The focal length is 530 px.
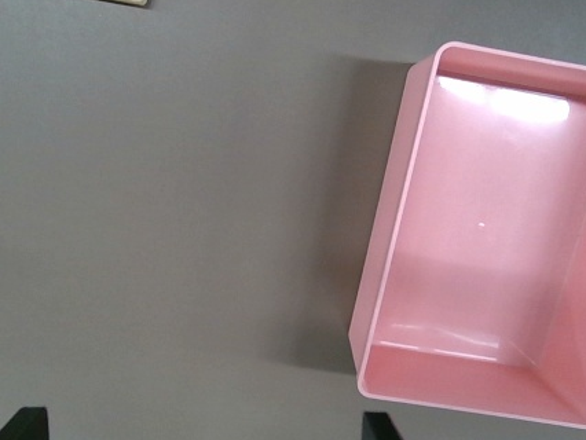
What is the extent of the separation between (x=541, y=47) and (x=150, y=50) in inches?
15.03

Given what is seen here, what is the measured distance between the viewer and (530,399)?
21.86 inches

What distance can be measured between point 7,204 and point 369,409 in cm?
45.7

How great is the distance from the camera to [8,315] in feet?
1.81

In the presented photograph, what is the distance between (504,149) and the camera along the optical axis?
56.2cm

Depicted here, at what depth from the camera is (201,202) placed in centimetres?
54.5

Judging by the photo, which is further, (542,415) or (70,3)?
(542,415)

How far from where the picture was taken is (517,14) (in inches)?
21.03

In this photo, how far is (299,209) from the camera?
557mm

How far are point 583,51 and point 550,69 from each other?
0.12 meters

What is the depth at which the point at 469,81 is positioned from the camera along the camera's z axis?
1.783 ft

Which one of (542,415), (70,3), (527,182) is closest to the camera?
(70,3)

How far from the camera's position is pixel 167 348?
0.58m

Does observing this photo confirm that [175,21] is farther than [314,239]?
No

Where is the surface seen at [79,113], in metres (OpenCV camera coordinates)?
(-0.213, -0.106, 0.514)

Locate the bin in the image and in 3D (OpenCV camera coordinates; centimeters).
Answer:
(387,268), at (8.2, 4.3, 47.5)

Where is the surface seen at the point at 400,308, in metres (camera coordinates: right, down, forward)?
(0.117, 0.097, 0.592)

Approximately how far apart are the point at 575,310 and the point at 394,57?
1.062 feet
